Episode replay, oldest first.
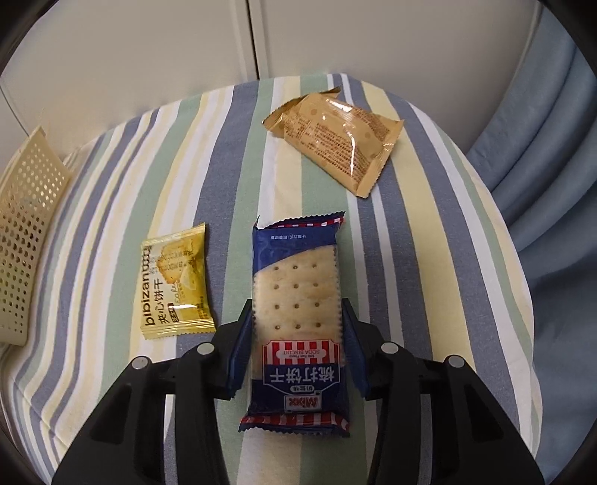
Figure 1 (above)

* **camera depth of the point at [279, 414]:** 0.08 metres
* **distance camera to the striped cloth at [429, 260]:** 0.14 metres
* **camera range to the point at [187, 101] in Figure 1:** 0.22 metres
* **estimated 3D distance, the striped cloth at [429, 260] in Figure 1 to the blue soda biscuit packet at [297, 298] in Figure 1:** 0.09 metres
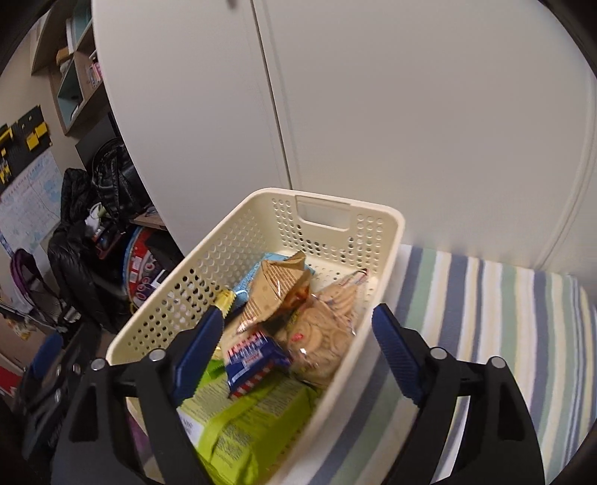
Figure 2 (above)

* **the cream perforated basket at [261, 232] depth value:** 0.31 metres
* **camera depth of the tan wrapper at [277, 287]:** 0.18 metres
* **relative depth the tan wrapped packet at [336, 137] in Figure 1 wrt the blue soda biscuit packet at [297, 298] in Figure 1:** 0.04 metres
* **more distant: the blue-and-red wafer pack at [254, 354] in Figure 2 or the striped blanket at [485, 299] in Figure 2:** the striped blanket
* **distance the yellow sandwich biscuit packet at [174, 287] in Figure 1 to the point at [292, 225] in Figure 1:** 0.08 metres
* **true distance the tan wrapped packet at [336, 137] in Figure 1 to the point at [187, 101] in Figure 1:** 0.21 metres
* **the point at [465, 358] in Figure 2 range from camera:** 0.18 metres
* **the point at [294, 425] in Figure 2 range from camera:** 0.13 metres
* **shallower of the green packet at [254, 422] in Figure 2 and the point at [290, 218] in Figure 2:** the green packet at [254, 422] in Figure 2
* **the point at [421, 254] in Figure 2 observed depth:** 0.29 metres
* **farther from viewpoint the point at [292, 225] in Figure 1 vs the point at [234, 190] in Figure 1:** the point at [234, 190] in Figure 1
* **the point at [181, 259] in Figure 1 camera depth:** 0.13 metres
